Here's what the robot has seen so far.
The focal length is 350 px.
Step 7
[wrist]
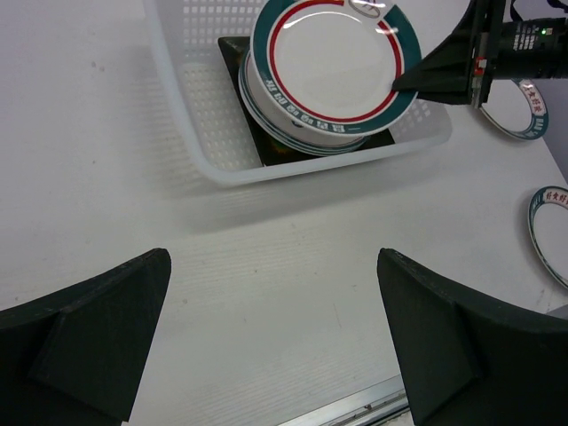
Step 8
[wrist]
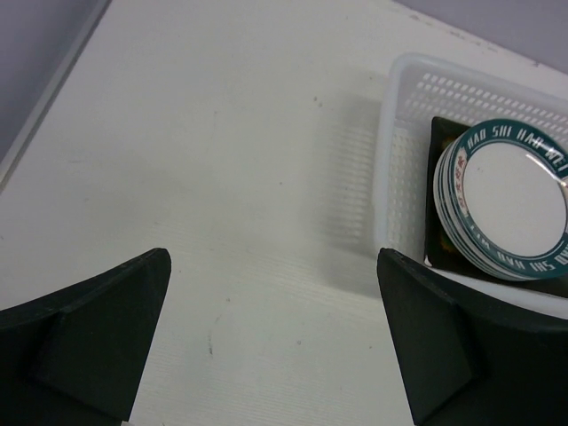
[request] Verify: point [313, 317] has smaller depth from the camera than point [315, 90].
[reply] Yep
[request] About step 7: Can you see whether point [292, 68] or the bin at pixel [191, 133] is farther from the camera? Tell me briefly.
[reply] Point [292, 68] is further away.
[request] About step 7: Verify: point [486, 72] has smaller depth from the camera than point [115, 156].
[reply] Yep
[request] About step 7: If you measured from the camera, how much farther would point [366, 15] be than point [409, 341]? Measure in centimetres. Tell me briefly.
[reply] Point [366, 15] sits 29.1 centimeters further back.
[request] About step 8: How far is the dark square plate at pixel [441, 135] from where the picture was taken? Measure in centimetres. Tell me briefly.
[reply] Roughly 44.3 centimeters from the viewpoint.
